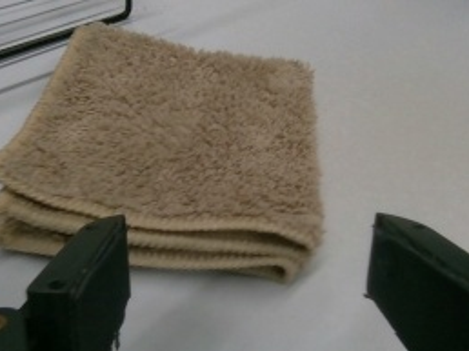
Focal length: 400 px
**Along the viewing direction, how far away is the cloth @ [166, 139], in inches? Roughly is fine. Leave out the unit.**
7

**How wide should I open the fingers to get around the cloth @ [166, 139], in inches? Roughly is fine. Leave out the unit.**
5

